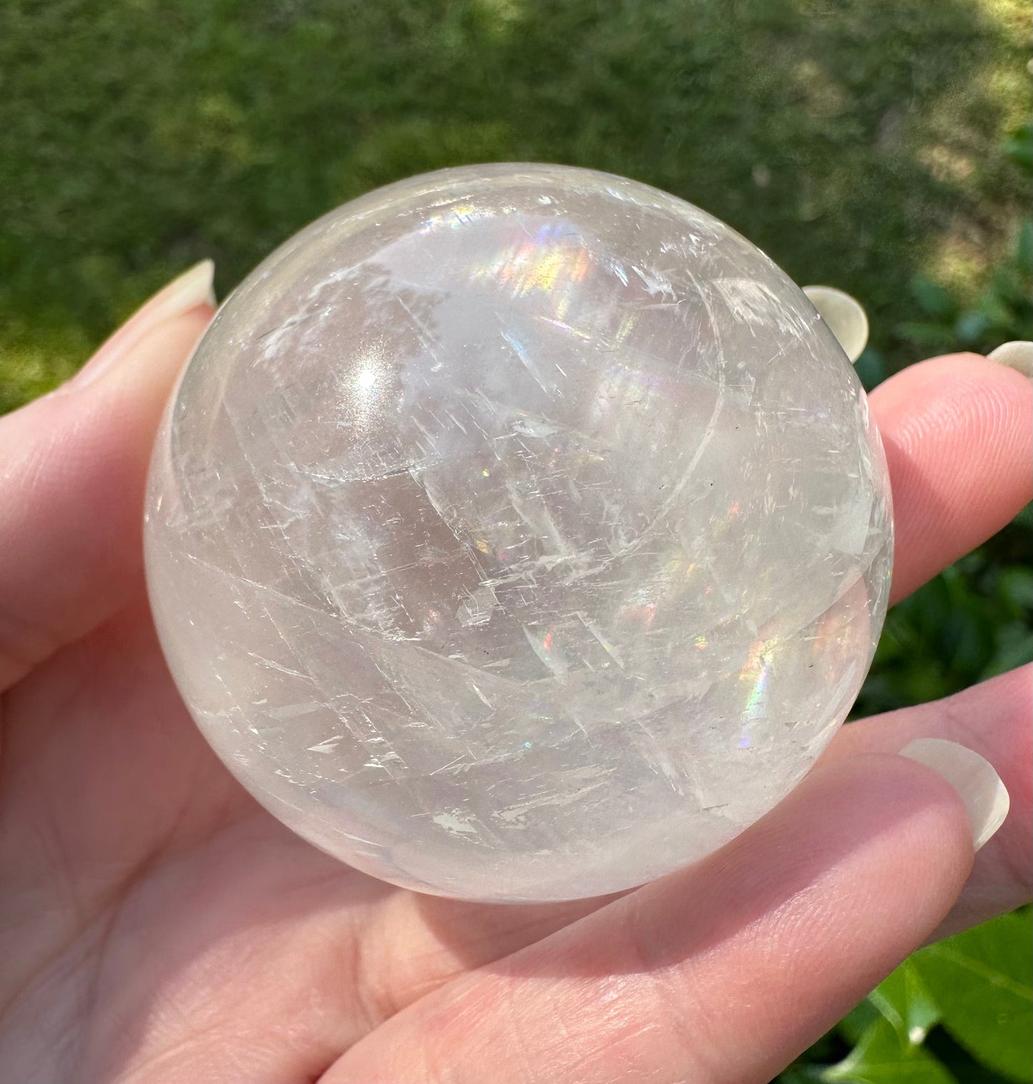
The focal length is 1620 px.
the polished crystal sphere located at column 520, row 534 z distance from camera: 0.121 meters.
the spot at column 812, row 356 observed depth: 0.131 meters.
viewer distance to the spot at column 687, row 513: 0.122 meters.
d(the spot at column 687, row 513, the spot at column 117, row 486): 0.058 meters.
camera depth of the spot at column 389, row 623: 0.122 meters.
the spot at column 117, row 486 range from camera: 0.151 meters.
